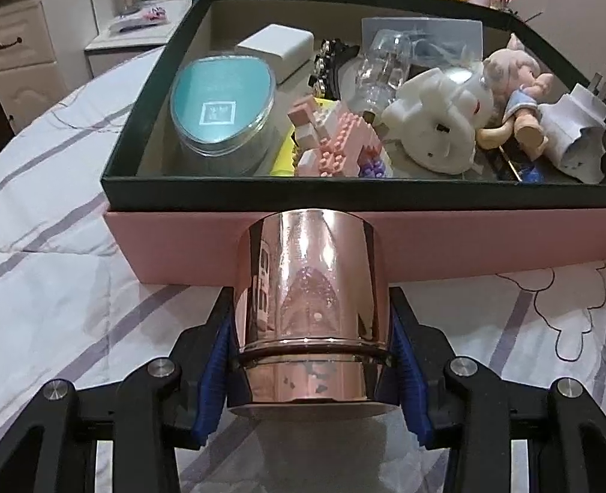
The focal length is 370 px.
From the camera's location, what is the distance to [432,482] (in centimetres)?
10.8

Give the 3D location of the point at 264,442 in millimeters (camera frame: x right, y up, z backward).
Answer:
(-13, -69, -116)

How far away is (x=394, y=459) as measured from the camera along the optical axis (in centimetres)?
11.4

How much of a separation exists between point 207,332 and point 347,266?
4.0 cm

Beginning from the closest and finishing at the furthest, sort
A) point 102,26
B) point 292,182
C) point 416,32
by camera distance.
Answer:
point 292,182 < point 416,32 < point 102,26

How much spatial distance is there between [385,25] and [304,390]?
0.253 metres

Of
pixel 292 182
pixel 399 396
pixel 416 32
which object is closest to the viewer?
pixel 399 396

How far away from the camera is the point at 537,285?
159 mm

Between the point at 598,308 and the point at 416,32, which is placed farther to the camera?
the point at 416,32

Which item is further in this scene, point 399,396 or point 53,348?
point 53,348

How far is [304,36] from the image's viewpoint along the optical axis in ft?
0.782

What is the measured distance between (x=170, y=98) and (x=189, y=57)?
5.7 cm

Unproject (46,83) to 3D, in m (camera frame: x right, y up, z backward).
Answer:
(-0.744, 0.438, -0.795)

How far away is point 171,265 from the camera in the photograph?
137 millimetres

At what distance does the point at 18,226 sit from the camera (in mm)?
154

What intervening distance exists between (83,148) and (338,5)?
22.7 cm

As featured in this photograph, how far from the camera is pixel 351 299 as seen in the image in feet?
0.306

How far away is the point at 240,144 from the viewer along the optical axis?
0.161 m

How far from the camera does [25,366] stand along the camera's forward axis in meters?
0.116

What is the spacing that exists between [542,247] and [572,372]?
0.207 ft

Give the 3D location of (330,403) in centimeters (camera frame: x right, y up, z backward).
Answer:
(0.6, -3.6, -7.9)

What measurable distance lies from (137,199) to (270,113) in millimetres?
87

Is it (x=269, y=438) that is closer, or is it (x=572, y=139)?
(x=269, y=438)
